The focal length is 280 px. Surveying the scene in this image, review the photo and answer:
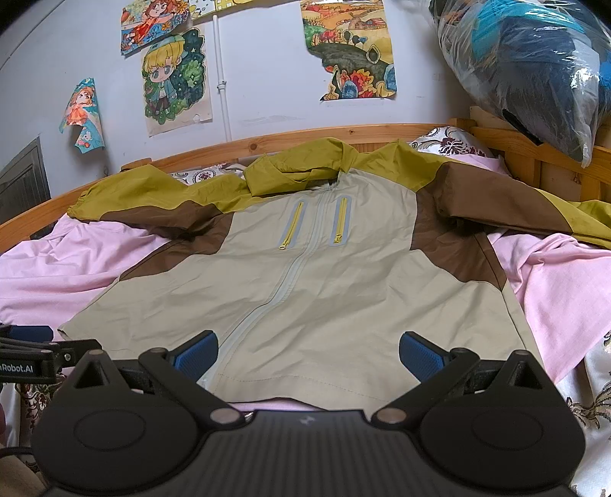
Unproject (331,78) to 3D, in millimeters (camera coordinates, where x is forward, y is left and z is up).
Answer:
(688, -62, 539)

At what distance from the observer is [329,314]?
11.23 inches

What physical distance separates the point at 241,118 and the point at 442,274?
730 mm

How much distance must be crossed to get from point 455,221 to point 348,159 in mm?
308

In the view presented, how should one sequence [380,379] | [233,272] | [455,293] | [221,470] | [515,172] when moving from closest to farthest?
[221,470] → [380,379] → [455,293] → [233,272] → [515,172]

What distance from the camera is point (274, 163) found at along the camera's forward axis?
0.653 metres

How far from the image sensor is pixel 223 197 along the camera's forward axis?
63.0 cm

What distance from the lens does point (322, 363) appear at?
203mm

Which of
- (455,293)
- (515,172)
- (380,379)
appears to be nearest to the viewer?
(380,379)

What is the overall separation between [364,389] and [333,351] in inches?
1.83

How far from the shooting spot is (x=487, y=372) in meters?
0.074

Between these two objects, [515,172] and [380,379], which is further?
[515,172]

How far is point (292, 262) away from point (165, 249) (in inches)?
10.05

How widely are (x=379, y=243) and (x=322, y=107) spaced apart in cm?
51.8

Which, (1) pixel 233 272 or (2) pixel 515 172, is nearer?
(1) pixel 233 272

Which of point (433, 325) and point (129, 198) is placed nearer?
point (433, 325)

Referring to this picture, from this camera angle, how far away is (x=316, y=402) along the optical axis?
174mm

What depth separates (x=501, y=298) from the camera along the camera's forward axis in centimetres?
23.2

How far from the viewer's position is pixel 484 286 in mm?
254

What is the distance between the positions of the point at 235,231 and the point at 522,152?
62.4 cm

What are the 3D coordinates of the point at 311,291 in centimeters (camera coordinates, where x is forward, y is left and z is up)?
(35.1, -0.2, -3.1)

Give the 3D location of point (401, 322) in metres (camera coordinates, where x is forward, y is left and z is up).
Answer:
(0.258, -0.088, -0.054)

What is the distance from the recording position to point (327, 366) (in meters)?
0.200
